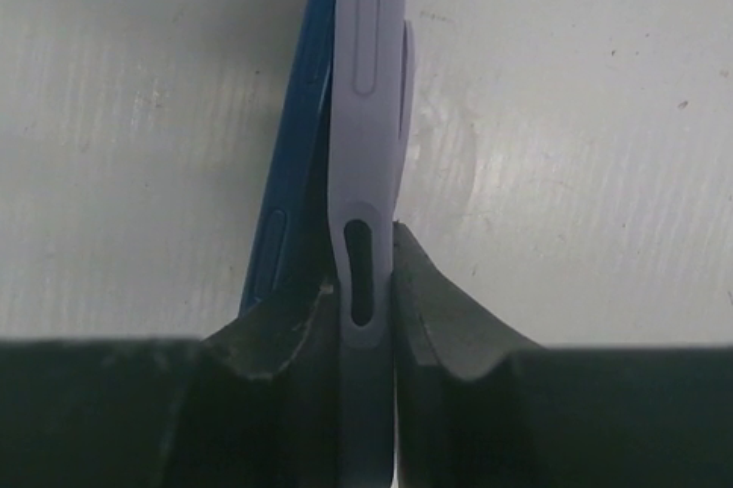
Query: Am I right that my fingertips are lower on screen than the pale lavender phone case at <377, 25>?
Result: yes
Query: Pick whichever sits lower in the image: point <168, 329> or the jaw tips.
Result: point <168, 329>
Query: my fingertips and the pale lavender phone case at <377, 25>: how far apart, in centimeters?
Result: 6.3 centimeters
